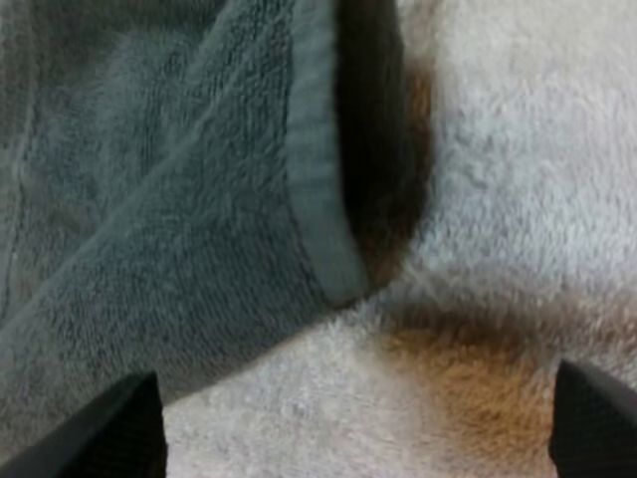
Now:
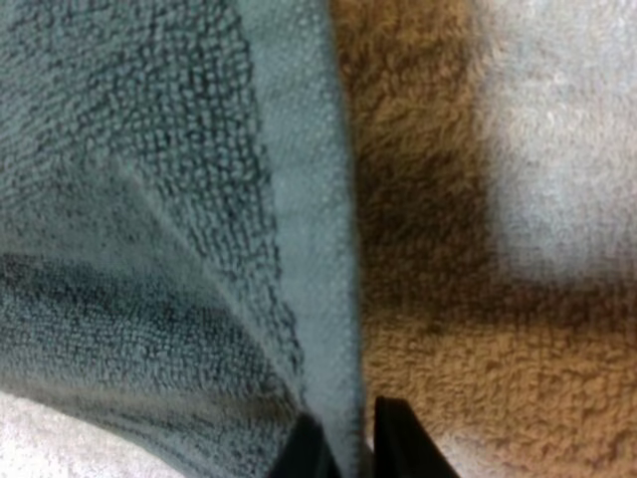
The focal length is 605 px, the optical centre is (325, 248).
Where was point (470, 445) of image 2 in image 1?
out of view
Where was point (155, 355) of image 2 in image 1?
out of view
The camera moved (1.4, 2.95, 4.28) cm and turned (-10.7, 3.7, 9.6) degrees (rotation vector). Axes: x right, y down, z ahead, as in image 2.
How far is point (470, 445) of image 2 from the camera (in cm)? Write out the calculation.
Same point in image 1: out of view, so can't triangulate
Depth ≈ 15.2 cm
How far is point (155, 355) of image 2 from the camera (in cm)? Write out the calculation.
Same point in image 1: out of view, so can't triangulate
Depth ≈ 16.2 cm
